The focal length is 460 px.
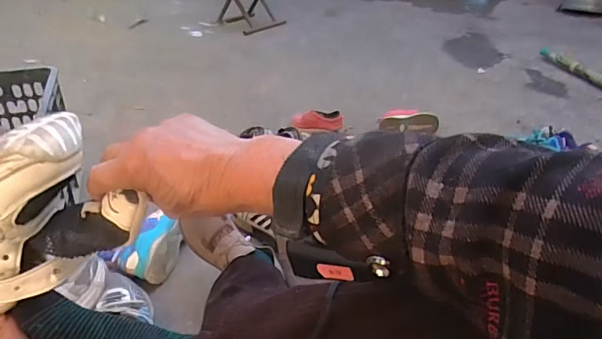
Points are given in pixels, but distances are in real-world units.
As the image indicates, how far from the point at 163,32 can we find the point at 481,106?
152.9cm

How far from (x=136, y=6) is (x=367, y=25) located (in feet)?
4.38

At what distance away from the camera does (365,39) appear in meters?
2.10

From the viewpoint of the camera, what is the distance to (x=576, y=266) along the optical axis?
0.15 m

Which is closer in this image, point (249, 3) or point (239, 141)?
point (239, 141)

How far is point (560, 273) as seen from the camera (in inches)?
6.16

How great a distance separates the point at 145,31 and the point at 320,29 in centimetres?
85.3

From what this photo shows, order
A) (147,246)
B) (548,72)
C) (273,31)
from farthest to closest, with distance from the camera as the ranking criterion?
(273,31)
(548,72)
(147,246)

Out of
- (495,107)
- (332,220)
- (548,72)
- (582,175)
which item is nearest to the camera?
(582,175)

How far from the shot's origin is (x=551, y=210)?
0.531 feet

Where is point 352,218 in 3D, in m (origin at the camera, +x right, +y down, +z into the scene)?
(0.024, 0.023, 0.218)

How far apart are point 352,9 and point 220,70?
3.365 feet

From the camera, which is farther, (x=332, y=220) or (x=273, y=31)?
(x=273, y=31)

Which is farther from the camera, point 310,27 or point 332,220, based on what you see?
point 310,27

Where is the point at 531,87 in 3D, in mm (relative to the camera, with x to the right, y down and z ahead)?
(805, -287, 1617)

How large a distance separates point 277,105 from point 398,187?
1.38 metres

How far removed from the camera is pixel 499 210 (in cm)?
17.4

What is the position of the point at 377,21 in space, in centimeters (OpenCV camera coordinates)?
(37.9, -73.7, 230.4)

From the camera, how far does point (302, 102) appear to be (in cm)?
160.1

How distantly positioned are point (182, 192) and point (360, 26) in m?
2.11

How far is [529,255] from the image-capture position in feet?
0.54

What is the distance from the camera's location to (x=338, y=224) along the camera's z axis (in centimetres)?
22.3

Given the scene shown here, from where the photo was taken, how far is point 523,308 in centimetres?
17.3
